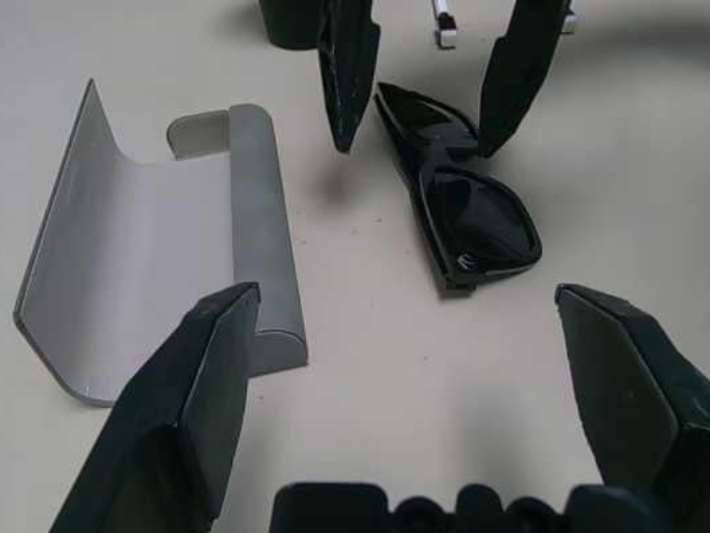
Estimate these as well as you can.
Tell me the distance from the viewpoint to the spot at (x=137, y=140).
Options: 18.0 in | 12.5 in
12.5 in
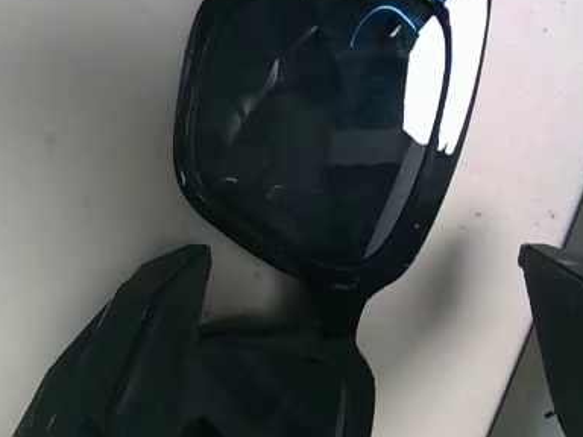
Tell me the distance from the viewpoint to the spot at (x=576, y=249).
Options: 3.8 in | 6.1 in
6.1 in
